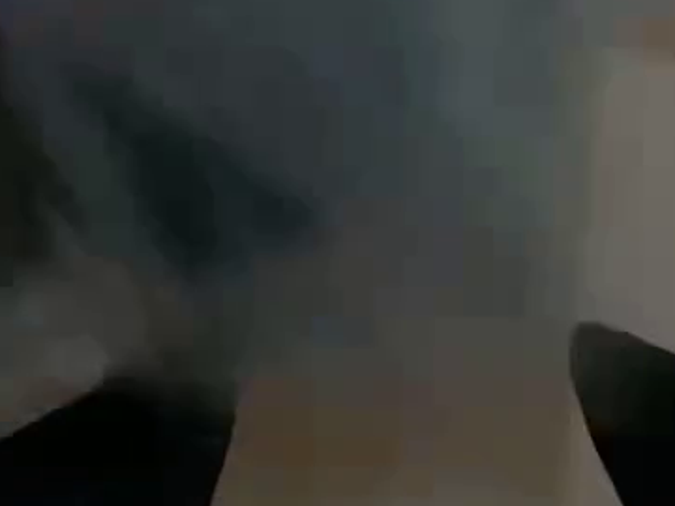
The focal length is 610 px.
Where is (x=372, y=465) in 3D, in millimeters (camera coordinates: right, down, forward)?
(8, 47, 134)

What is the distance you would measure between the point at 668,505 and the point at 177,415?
0.213 ft

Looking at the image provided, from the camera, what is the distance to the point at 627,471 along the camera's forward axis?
88 millimetres

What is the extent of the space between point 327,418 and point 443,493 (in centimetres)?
3.2

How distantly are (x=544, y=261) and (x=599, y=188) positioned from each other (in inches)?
0.97

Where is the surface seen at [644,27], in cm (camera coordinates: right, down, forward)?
(8.2, -6.1, 15.9)

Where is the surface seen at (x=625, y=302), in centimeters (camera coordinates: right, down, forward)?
(7.2, 1.2, 15.1)

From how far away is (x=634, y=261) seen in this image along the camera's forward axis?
0.499 ft

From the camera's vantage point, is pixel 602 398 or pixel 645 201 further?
pixel 645 201

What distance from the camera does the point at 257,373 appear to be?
0.131 m

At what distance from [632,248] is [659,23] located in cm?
6.2

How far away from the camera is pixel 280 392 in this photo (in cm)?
13.2

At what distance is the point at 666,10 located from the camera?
160 millimetres

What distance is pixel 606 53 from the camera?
0.514 feet

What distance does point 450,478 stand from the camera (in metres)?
0.137

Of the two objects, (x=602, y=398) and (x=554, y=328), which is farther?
(x=554, y=328)

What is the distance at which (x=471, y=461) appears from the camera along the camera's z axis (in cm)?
13.8

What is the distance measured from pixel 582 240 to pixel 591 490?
0.060m

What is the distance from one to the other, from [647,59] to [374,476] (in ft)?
0.419

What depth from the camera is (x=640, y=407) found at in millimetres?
84
